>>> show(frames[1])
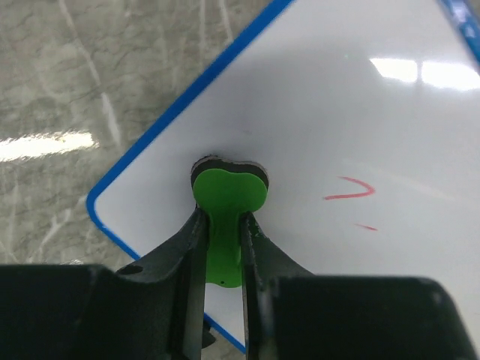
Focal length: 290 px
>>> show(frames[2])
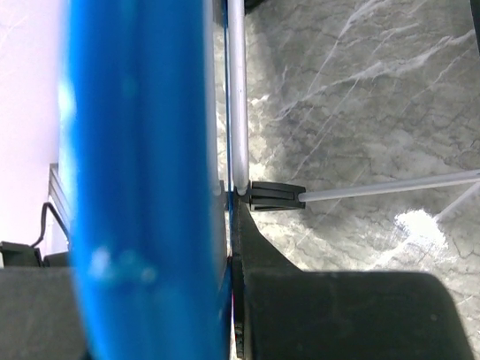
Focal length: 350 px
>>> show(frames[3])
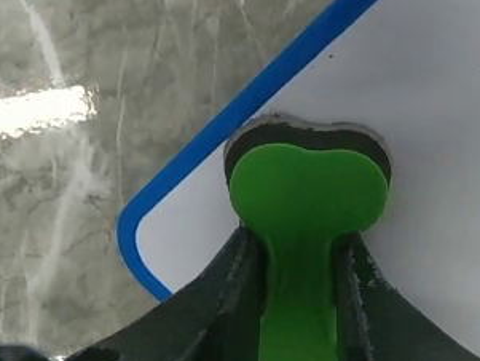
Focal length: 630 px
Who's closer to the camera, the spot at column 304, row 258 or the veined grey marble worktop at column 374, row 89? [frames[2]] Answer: The veined grey marble worktop at column 374, row 89
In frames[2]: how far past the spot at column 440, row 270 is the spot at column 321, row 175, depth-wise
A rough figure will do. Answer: Approx. 5 centimeters
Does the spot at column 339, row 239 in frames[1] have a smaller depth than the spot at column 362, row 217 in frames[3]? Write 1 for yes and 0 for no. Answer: 0
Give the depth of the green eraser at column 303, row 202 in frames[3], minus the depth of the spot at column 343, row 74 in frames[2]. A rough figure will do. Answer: -6 centimeters
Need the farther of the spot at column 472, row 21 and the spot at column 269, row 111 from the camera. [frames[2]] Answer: The spot at column 269, row 111
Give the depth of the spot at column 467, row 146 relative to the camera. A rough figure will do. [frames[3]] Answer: Approx. 15 centimeters
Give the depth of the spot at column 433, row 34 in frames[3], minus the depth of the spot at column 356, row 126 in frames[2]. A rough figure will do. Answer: -6 centimeters
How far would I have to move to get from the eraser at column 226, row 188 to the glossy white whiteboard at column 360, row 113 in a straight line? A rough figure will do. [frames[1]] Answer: Approx. 7 centimeters
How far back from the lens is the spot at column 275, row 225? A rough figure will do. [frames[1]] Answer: Approx. 18 centimeters
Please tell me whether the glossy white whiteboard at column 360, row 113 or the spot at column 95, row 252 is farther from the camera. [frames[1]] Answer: The spot at column 95, row 252
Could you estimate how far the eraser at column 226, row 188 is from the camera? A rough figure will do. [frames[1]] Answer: Approx. 13 centimeters
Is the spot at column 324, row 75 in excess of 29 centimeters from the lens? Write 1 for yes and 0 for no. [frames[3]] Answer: 0
